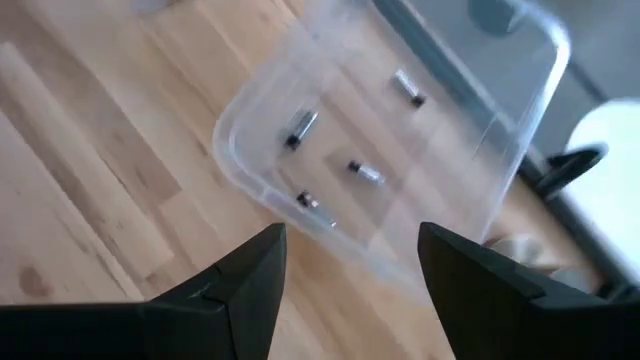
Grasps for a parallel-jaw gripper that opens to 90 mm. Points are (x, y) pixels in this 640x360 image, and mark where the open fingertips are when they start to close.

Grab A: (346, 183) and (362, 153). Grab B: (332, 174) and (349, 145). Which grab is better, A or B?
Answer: A

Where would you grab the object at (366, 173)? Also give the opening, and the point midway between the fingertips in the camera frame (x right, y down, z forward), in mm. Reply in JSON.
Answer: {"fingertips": [[357, 183], [366, 159]], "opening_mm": 31, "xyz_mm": [42, -12, 368]}

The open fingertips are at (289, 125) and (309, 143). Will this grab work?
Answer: Yes

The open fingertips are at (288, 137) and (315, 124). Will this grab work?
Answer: No

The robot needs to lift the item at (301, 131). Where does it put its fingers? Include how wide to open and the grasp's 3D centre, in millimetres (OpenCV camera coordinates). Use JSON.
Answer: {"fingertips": [[288, 122], [314, 139]], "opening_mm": 35, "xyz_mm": [-26, -57, 364]}

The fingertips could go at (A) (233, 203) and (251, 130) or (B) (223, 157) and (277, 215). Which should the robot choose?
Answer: A

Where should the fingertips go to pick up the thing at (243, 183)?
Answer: [[221, 193], [263, 165]]

